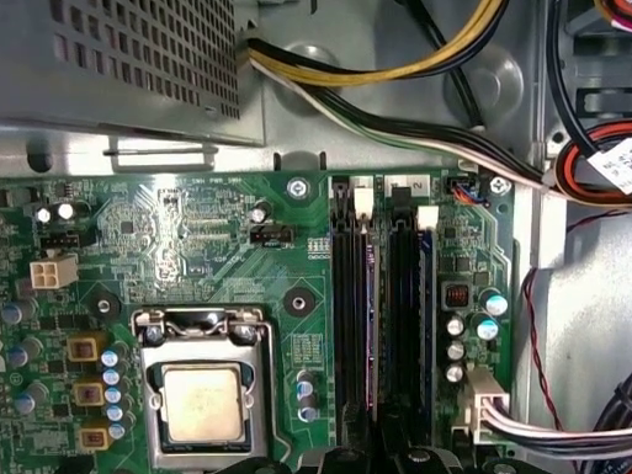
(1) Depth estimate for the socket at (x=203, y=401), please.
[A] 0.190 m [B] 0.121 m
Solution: A
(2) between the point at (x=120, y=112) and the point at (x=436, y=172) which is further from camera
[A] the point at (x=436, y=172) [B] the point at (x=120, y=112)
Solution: A
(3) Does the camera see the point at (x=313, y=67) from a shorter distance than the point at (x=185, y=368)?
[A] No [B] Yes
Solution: B
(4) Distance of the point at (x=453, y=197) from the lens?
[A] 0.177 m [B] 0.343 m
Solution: A
